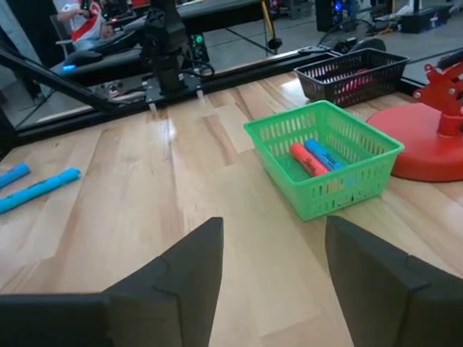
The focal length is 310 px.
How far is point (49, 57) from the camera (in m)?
4.53
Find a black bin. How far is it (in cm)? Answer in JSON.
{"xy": [334, 82], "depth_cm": 47.7}
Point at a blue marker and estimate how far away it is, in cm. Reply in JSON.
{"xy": [313, 146], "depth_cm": 38.9}
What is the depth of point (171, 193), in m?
0.40
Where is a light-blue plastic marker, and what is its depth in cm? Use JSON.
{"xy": [0, 206], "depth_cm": 43.3}
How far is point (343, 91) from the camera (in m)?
0.49
